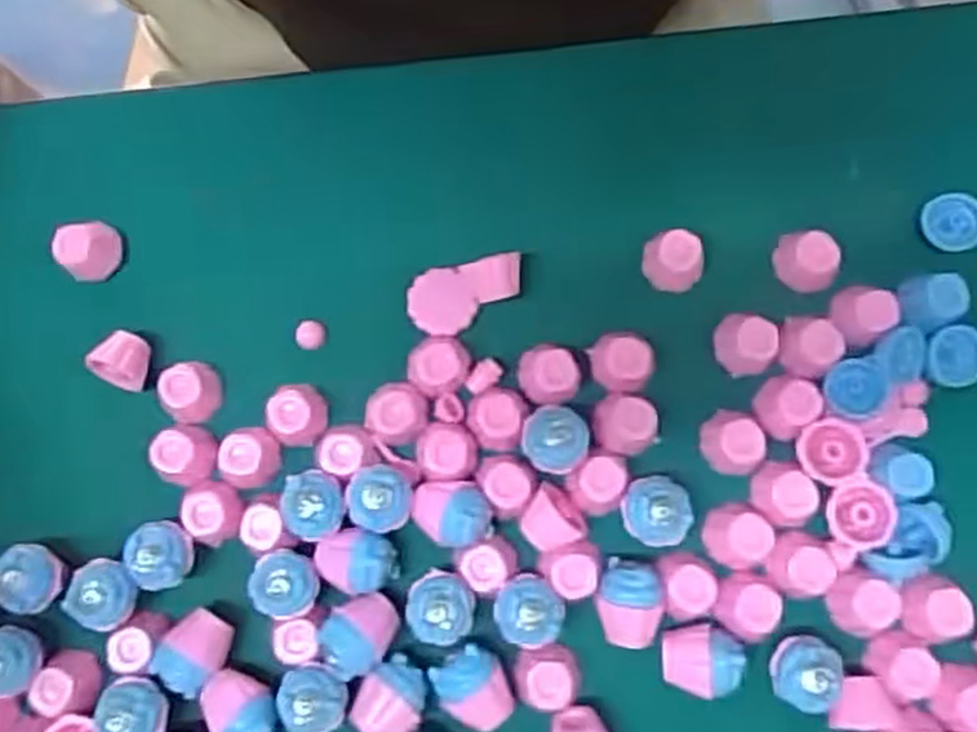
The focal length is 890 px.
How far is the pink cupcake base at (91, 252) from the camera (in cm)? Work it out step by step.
Edge pixels: (50, 251), (124, 251)
Actual span ≈ 2.5 cm
Span in the image = 124 - 50 = 74 px
Depth = focal length * actual span / span in the image = 890 * 2.5 / 74 = 30.1 cm
